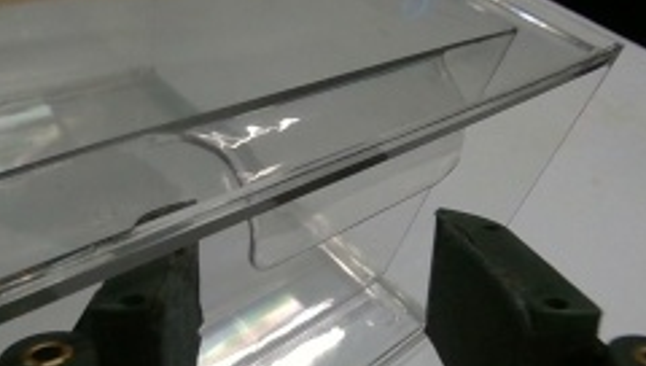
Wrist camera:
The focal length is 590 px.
Please report the distance between the lens and the point at (x=606, y=200). [inches]

13.0 inches

Q: distance between the point at (x=345, y=348) and the point at (x=606, y=200) in inches?

7.6 inches

Work out whether the point at (x=598, y=111) or the point at (x=316, y=353) is the more distant one.

the point at (x=598, y=111)

What is the depth separation between the point at (x=345, y=348) and the point at (x=612, y=143), the farther of the two in inches?

6.8 inches

i need the depth for the point at (x=612, y=103)
[inches]

17.0 inches

Any idea how far the point at (x=598, y=111) is from the point at (x=612, y=143) in inches?

1.6 inches

What's the camera's distance to the point at (x=569, y=189) in inches?

13.0 inches

